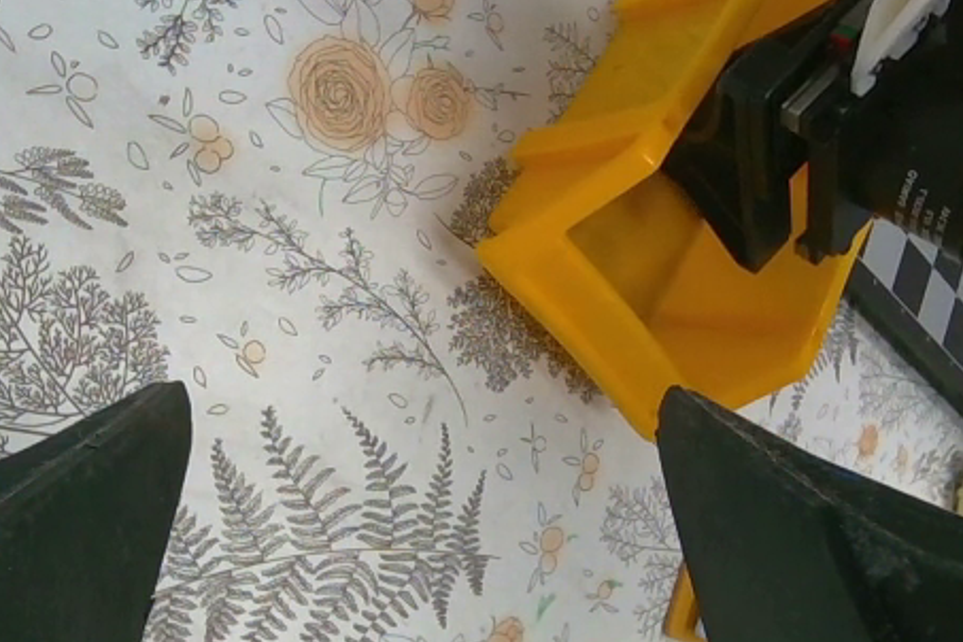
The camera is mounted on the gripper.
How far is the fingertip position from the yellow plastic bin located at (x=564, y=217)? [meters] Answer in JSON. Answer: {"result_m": 0.143}
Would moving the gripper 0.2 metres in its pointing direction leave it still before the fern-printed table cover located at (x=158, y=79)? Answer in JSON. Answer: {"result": false}
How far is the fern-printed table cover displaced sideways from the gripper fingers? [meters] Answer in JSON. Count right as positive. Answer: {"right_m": -0.081}
